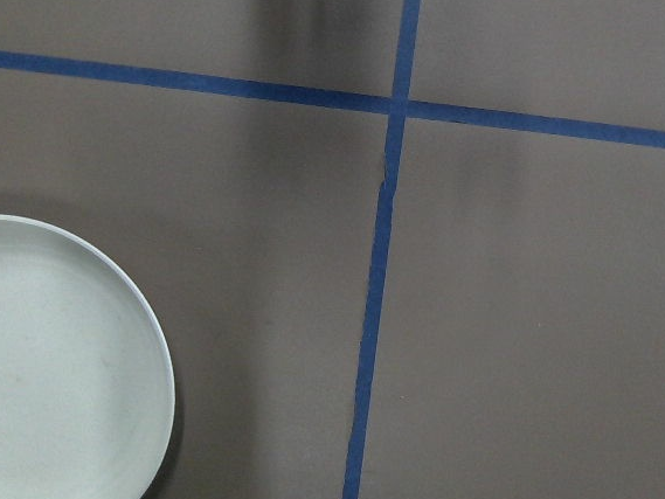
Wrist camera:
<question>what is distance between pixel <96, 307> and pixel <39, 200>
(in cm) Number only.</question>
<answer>7.4</answer>
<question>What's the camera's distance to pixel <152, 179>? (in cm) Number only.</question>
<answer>33.0</answer>
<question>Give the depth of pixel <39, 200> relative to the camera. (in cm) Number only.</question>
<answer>33.2</answer>
